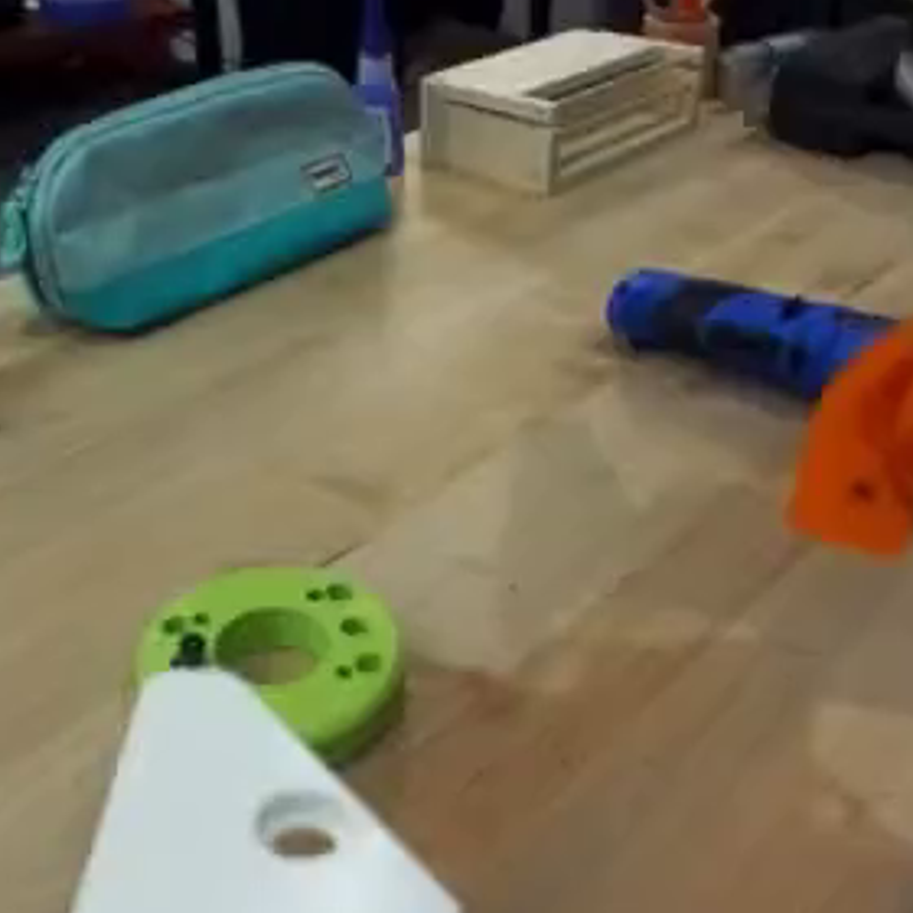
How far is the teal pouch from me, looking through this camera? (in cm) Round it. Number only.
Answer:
63
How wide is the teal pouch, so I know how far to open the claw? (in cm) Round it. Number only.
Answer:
10
